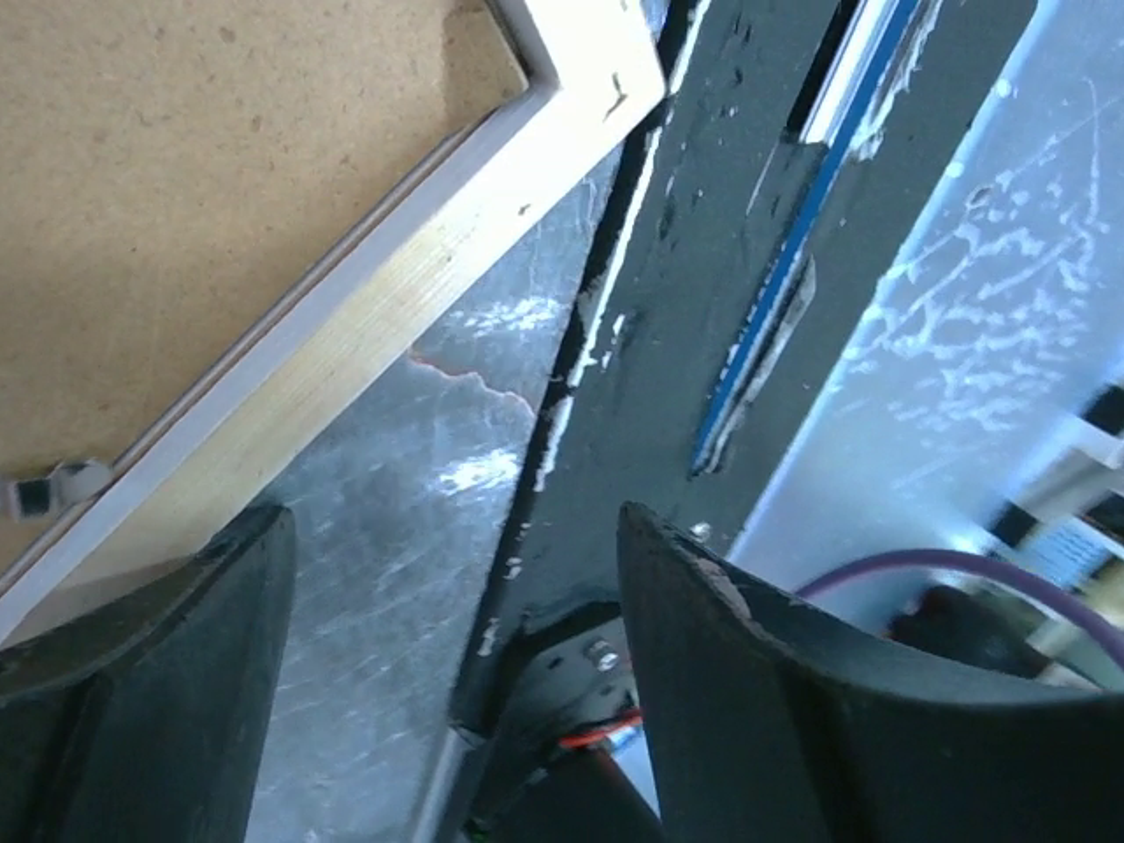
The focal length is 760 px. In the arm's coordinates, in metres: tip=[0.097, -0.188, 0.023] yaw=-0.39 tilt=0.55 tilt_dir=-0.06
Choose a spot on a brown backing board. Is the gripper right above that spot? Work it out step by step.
Brown backing board: at (32, 188)
Spot straight below the gripper: (406, 460)
Gap right in the picture ≈ -0.049 m
Gap up in the picture ≈ 0.073 m
Picture right, in the arm's axes = (cos(yaw), sin(yaw)) = (cos(-0.39), sin(-0.39)) = (0.925, -0.380)
Picture up, in the arm's axes = (-sin(yaw), cos(yaw)) = (0.380, 0.925)
Move = gap right * picture right + gap up * picture up = -0.049 * (0.925, -0.380) + 0.073 * (0.380, 0.925) = (-0.018, 0.086) m
Goal = tip + move = (0.097, -0.188) + (-0.018, 0.086) = (0.079, -0.102) m
Length of the move = sqrt((-0.018)^2 + 0.086^2) = 0.088 m
Lined up (within 0.02 m)? 0.088 >= 0.02, so no
